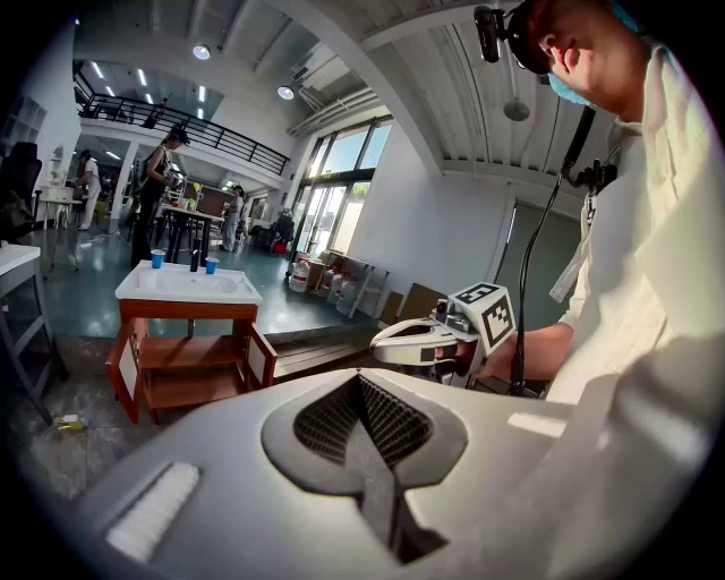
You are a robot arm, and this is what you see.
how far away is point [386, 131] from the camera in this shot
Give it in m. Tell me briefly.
3.18 m or so.
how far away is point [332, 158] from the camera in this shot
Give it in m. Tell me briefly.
4.28 m or so.
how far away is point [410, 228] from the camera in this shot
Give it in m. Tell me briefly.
2.44 m or so.
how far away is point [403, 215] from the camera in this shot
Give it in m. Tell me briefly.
2.51 m or so.
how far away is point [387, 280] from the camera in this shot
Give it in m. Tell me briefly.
2.58 m or so.
